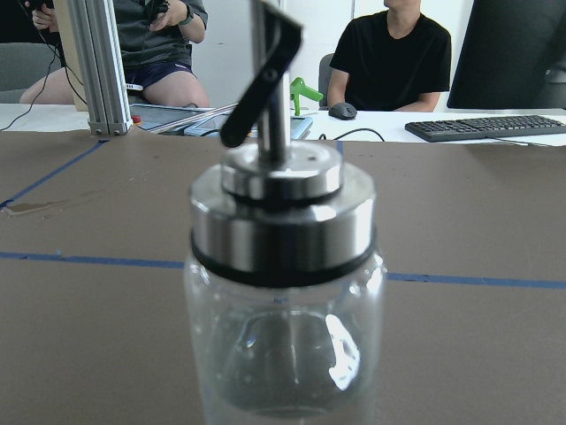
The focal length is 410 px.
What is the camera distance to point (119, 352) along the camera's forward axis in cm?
27.7

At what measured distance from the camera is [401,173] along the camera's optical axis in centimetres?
57.6

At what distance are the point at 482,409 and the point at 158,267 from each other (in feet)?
0.888

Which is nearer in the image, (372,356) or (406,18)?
(372,356)

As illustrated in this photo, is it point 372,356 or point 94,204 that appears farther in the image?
point 94,204

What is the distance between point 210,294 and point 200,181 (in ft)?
0.099

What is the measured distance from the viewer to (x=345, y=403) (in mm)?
125

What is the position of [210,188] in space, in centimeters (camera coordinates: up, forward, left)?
(0.6, 10.7, 1.9)

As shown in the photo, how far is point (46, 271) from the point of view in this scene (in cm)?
36.1

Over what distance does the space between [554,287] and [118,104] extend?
2.175 ft

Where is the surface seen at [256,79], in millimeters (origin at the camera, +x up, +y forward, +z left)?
(31, 97, 7)

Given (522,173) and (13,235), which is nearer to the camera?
(13,235)

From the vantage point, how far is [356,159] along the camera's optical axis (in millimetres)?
630

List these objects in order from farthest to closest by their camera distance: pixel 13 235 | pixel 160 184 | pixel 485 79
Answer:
pixel 485 79 > pixel 160 184 > pixel 13 235

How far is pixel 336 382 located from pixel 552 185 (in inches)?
21.71

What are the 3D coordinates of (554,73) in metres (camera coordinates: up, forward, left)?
(0.257, 0.763, -0.506)

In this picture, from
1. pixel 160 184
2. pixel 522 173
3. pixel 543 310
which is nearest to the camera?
pixel 543 310

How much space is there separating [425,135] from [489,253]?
72.6 centimetres

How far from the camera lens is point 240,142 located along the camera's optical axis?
0.104m

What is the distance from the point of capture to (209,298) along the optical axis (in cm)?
10.6

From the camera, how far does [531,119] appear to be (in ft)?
3.922

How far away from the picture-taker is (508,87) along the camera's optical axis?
2.517 ft

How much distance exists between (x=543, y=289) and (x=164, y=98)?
1450 millimetres
